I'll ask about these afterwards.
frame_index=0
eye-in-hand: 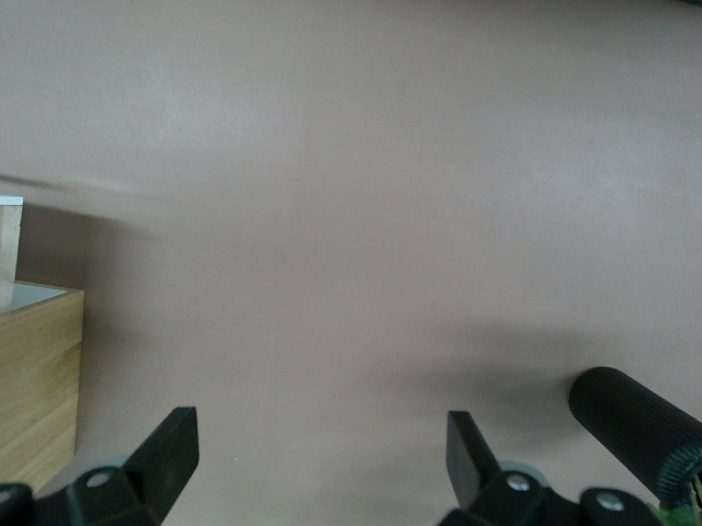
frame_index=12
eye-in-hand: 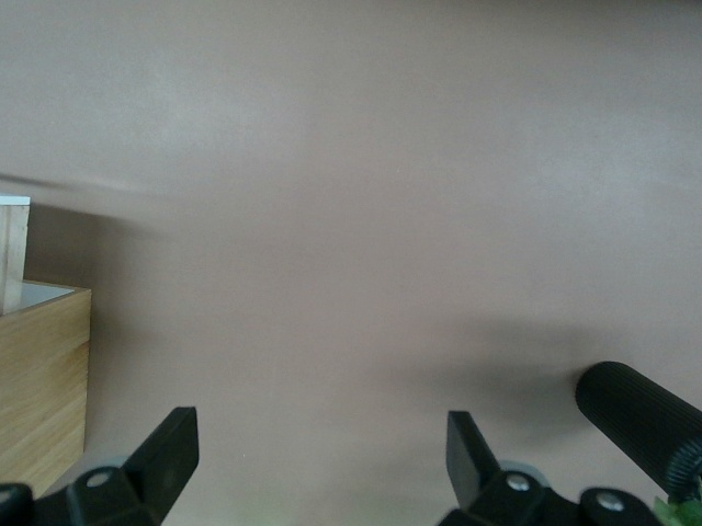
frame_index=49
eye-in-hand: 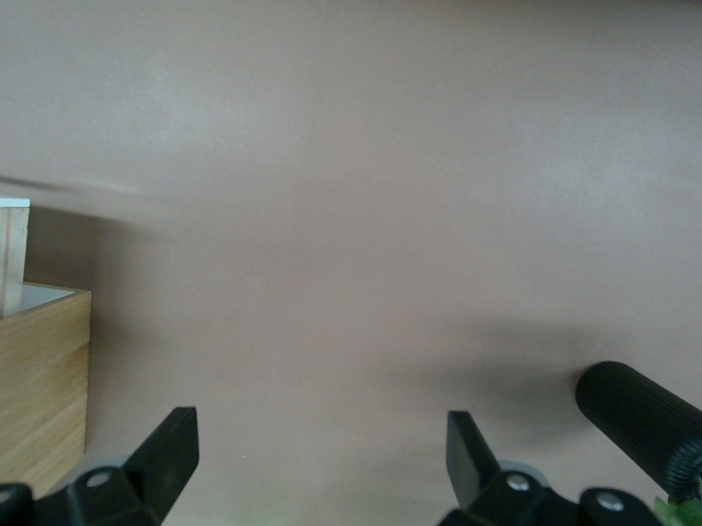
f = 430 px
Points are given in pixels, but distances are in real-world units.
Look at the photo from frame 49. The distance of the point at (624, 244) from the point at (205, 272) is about 56.4 cm.
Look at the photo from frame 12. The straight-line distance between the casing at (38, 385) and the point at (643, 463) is 70.0 cm.
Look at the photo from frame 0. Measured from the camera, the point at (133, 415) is 60.7 cm away.
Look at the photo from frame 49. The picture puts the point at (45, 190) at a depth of 56.0 cm.
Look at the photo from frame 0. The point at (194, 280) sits 57.4 cm from the camera.
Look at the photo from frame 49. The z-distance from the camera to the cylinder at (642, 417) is 48.0 cm.
